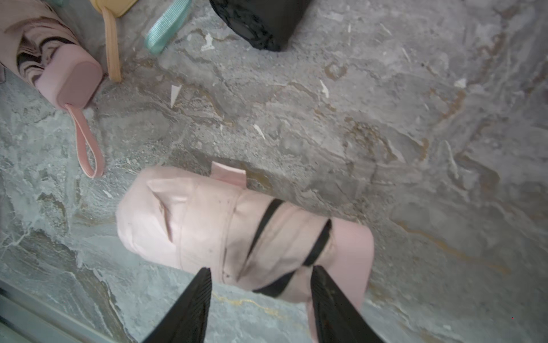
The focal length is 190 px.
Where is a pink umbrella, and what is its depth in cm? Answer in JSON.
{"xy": [207, 225], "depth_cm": 11.2}
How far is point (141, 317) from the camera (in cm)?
17.6
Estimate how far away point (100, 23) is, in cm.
19.2
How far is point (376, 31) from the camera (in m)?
0.13
